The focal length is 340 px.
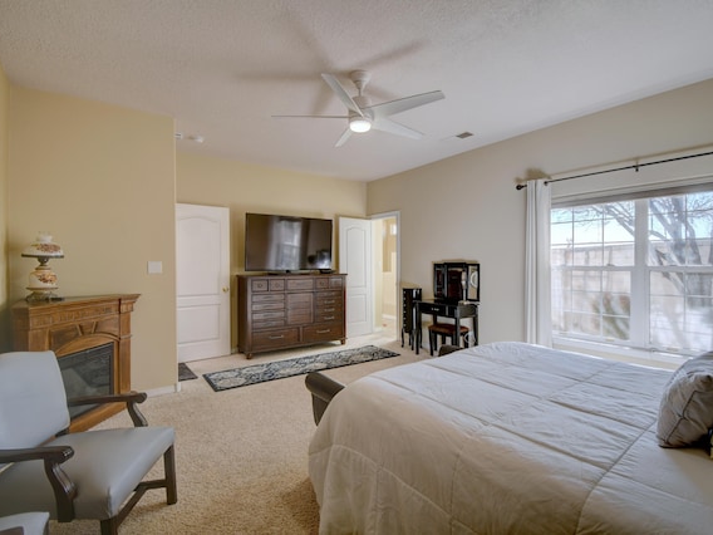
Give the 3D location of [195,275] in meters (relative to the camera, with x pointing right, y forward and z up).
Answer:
(-2.21, 4.71, -0.11)

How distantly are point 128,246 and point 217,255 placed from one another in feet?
5.28

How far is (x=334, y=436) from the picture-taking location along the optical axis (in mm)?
1674

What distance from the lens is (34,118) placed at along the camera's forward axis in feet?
9.60

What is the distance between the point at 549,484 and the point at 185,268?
184 inches

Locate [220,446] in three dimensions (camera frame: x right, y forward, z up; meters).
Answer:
(-1.00, 2.52, -1.31)

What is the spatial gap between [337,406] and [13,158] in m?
3.36

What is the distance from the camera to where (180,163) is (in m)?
4.69

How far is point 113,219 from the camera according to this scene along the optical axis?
323 cm

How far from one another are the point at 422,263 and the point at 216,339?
325 centimetres

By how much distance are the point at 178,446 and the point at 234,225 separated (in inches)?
132

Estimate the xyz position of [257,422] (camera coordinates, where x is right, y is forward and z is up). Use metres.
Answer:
(-0.83, 2.88, -1.30)

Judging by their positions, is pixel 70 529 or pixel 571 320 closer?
pixel 70 529

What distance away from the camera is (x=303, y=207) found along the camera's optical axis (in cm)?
577

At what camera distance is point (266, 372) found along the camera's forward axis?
13.7 ft

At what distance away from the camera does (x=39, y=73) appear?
269 cm

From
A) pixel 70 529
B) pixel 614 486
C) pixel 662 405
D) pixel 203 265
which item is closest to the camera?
pixel 614 486

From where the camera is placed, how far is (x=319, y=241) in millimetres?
5658

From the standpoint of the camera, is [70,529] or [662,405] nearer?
[662,405]

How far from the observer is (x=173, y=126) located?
11.5ft

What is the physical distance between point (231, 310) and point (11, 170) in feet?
9.34

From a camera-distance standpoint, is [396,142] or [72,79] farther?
[396,142]

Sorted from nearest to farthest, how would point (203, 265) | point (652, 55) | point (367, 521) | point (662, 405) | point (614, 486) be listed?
point (614, 486)
point (662, 405)
point (367, 521)
point (652, 55)
point (203, 265)
